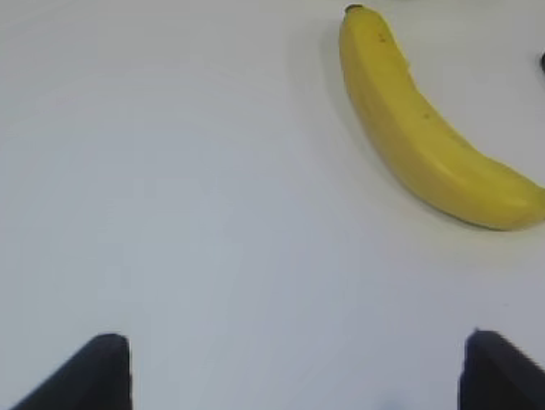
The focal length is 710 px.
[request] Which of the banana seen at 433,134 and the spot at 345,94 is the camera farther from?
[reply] It would be the spot at 345,94.
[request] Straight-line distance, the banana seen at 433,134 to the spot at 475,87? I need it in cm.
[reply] Looks like 9.7 cm.
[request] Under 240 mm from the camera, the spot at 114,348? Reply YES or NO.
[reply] YES
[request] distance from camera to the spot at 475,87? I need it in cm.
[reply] It's 46.5 cm away.
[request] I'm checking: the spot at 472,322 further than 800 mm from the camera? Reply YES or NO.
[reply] NO
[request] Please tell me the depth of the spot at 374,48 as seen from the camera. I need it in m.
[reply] Depth: 0.434 m.
